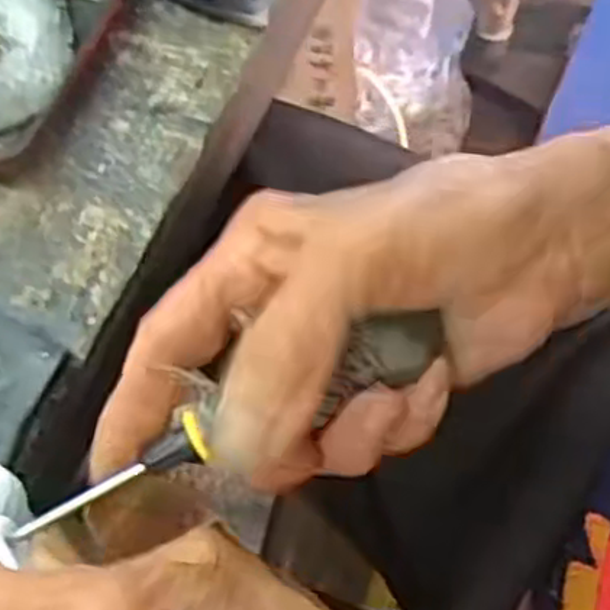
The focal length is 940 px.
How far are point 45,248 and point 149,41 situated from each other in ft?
0.300

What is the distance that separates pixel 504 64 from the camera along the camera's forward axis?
3.810 feet

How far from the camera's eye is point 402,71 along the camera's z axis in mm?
1140

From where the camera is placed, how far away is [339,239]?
0.672 feet

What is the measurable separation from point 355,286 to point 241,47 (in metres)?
0.164

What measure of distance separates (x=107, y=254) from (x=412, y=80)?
0.896 meters

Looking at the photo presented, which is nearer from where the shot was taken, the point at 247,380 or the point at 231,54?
the point at 247,380

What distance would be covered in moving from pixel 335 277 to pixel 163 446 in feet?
0.232

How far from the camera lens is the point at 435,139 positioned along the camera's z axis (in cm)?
113.2

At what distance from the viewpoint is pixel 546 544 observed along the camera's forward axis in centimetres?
36.7

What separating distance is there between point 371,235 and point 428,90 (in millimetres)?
972

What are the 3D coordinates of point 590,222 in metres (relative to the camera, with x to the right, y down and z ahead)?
(0.070, -0.020, 0.236)

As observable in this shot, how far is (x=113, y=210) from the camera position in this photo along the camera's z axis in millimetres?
308

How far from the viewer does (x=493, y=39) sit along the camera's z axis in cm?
110.1

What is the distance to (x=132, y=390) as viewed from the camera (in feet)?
0.797

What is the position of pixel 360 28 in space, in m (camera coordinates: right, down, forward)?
(0.063, -0.319, 1.102)

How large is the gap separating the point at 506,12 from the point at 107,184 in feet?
2.812

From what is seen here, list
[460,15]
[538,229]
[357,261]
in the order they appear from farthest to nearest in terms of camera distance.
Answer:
[460,15], [538,229], [357,261]

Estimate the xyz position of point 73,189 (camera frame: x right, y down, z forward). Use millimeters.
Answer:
(-77, -38, 312)

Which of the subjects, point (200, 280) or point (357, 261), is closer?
point (357, 261)

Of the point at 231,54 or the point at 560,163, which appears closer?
the point at 560,163

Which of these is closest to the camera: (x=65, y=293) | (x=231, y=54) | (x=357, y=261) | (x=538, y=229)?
(x=357, y=261)

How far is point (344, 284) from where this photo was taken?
0.676ft
